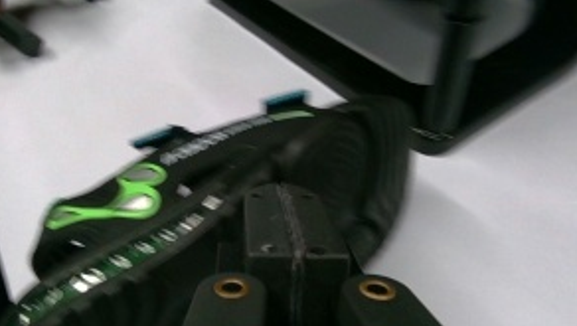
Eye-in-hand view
1. How far is the black-and-green sandal @ 214,208 away from the point at 315,83, in mm? A rough figure will do.
Roughly 197 mm
2. How far off is the point at 572,210 from whoever took this picture, in mm? A rough figure will do.
Roughly 216 mm
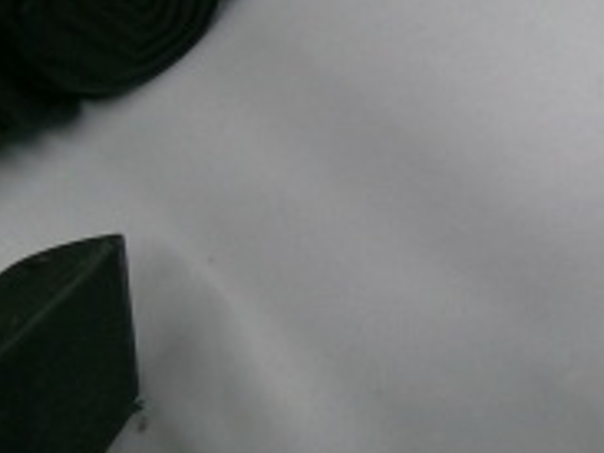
3. How far is the point at 463,342 away from the point at 437,226, in mm? A rough figure will do.
Roughly 20 mm
4. How far off is the point at 21,286 from whoever took this picture, in mm? A rough figure will do.
Roughly 83 mm
